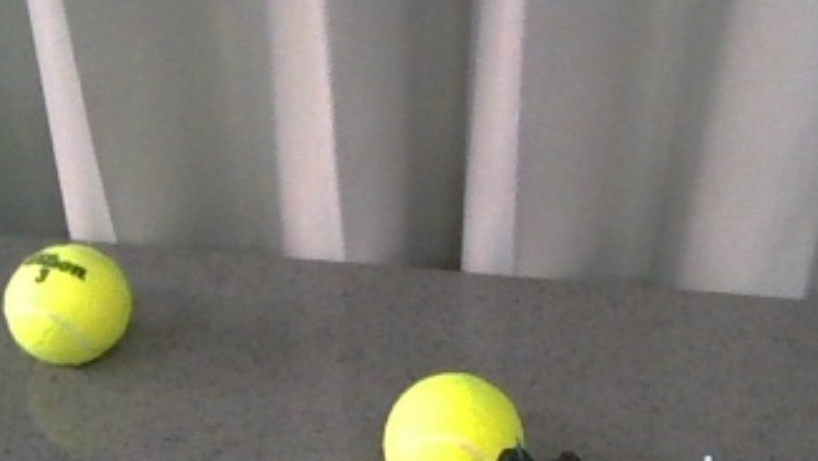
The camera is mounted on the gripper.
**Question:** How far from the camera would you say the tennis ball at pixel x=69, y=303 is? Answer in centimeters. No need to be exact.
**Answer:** Roughly 55 centimeters.

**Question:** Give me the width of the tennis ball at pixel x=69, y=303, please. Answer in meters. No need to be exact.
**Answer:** Roughly 0.07 meters.

